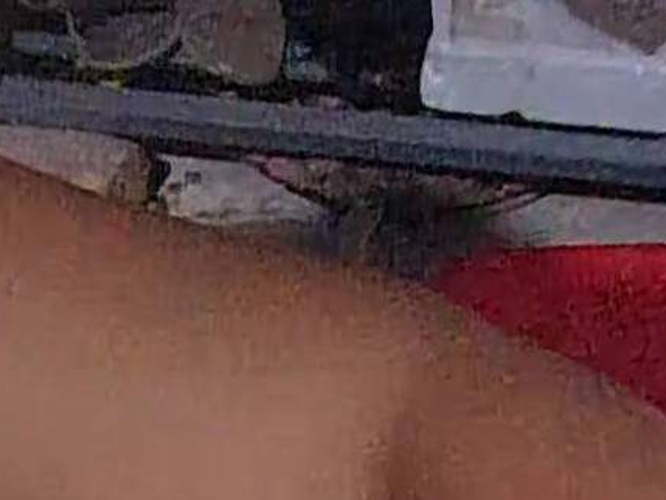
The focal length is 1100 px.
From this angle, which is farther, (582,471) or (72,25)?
(72,25)

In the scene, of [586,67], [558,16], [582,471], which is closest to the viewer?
[582,471]

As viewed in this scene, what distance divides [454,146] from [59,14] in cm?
36.0

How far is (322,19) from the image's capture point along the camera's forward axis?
98.1 centimetres

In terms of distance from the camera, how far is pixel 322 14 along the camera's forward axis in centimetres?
97.5

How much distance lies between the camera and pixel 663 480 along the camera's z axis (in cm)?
22.6

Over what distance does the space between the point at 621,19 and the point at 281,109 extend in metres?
0.332

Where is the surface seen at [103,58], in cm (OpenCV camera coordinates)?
(-20.4, -17.1, 97.3)

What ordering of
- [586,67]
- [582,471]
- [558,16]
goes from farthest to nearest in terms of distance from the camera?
1. [558,16]
2. [586,67]
3. [582,471]

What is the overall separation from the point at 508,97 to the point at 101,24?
349 mm

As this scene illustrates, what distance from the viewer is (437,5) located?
920 mm

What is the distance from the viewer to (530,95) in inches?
36.36

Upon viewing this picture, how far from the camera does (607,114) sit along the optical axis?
0.934 m

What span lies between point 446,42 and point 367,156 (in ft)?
0.410

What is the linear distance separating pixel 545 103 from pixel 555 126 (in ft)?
0.082

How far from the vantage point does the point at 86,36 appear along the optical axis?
0.945 meters

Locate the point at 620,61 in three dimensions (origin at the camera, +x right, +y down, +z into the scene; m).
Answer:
(0.233, -0.153, 0.889)

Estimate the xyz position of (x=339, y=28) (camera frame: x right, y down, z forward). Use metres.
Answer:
(0.006, -0.201, 0.992)

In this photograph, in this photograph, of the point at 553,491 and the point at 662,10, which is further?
the point at 662,10

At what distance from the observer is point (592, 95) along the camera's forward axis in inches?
36.08

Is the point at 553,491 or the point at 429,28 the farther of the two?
the point at 429,28

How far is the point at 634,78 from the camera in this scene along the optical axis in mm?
904

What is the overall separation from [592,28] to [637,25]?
0.044 meters
